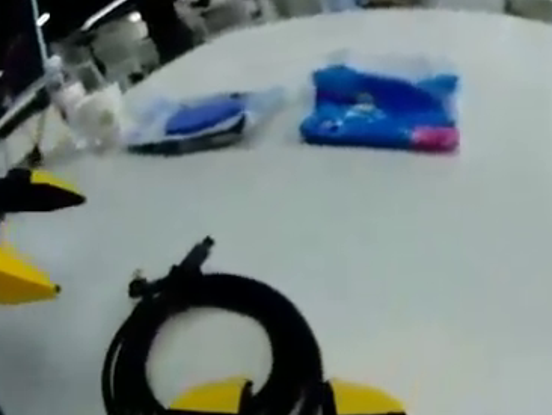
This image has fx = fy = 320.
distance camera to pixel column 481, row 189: 0.176 m
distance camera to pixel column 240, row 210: 0.223 m
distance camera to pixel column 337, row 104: 0.271 m
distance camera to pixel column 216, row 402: 0.080 m
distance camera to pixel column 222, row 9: 2.489 m
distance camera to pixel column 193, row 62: 0.760 m
